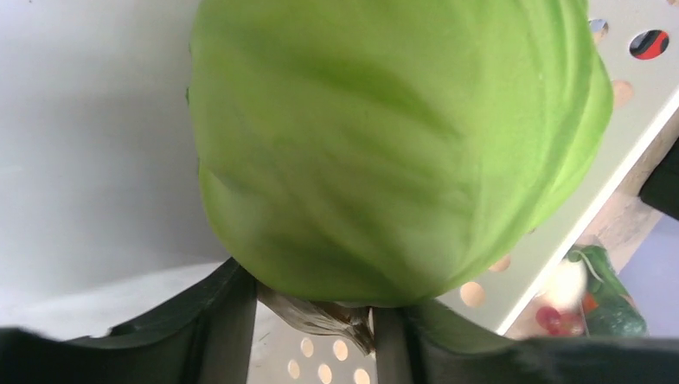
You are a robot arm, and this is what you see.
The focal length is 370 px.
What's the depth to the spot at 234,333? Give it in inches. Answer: ~3.7in
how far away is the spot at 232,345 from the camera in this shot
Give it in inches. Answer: ~3.6in
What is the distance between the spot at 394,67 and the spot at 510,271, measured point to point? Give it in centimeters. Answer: ~8.8cm
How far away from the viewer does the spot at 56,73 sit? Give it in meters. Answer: ~0.090m
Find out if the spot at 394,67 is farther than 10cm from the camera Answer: No
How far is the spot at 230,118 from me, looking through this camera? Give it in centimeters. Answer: ~7.3cm
